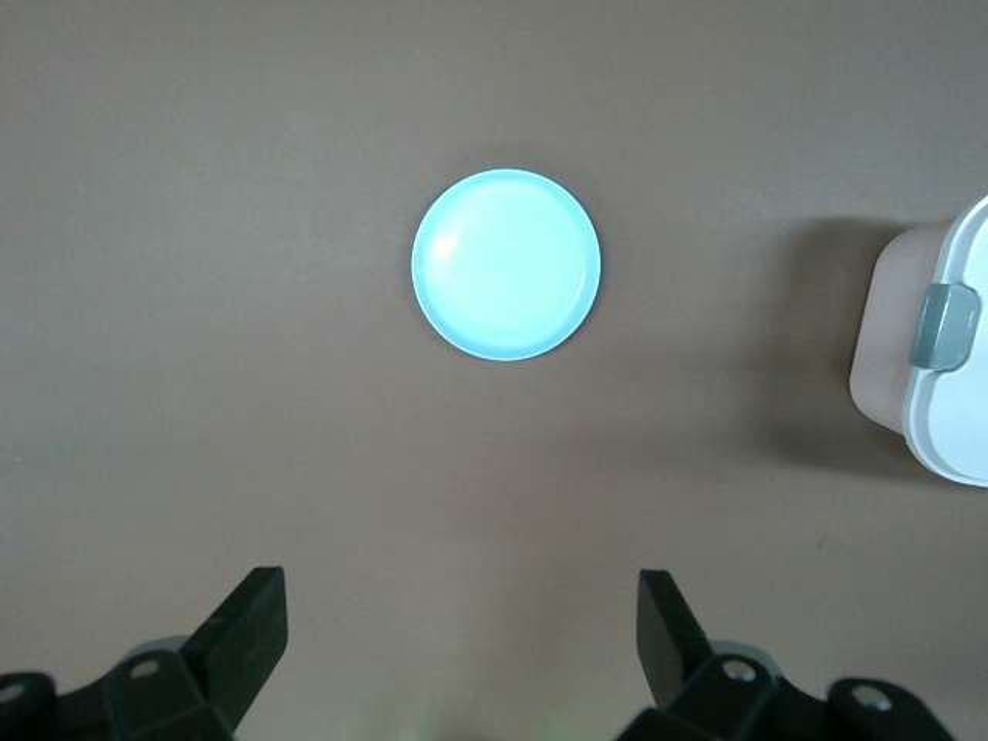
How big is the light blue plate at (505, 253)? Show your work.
True span ~ 18.6 cm
Edge pixels: (506, 170), (506, 360)
Span in the image = 360 - 170 = 190 px
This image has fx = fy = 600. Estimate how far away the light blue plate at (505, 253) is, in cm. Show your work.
Depth = focal length * true span / span in the image = 600 * 18.6 / 190 = 58.7 cm
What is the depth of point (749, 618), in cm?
65.9
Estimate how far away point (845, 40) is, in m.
0.57
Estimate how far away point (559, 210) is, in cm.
58.5
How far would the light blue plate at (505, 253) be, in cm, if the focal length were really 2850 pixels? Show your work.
Depth = focal length * true span / span in the image = 2850 * 18.6 / 190 = 279.0 cm
